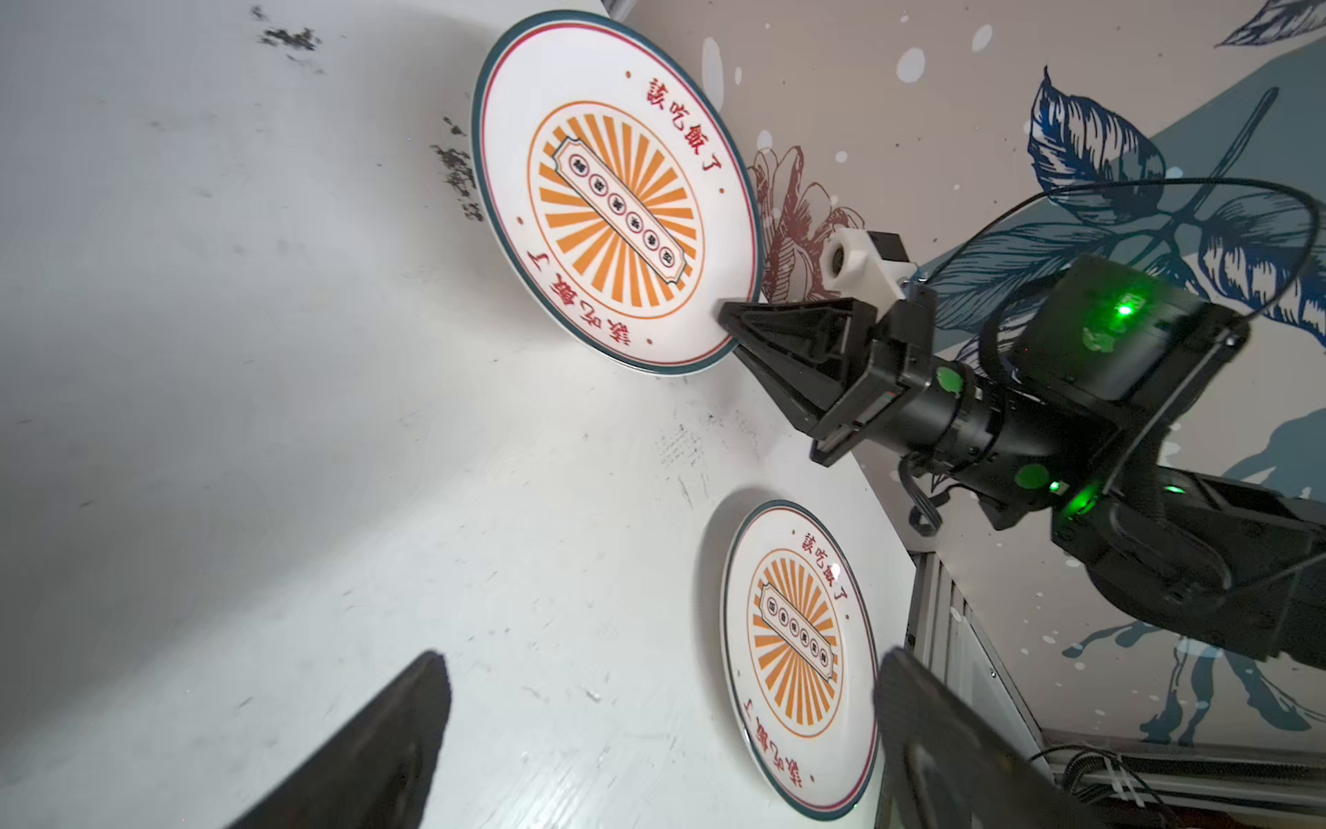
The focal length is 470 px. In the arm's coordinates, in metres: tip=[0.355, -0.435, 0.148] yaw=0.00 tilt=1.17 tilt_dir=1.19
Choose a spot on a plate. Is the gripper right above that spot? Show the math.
Plate: at (610, 170)
Going straight down, the gripper lands at: (427, 695)
Error right in the picture ≈ 0.010 m
Error up in the picture ≈ 0.221 m
Picture right, in the arm's axes = (cos(yaw), sin(yaw)) = (cos(0.00), sin(0.00)) = (1.000, 0.000)
Picture up, in the arm's axes = (-sin(yaw), cos(yaw)) = (0.000, 1.000)
Move = error right × picture right + error up × picture up = 0.010 × (1.000, 0.000) + 0.221 × (0.000, 1.000) = (0.010, 0.221) m
Target = tip + move = (0.355, -0.435) + (0.010, 0.221) = (0.365, -0.214) m
Distance to move = √(0.010² + 0.221²) = 0.221 m
Lined up (within 0.02 m)? 0.221 ≥ 0.02, so no
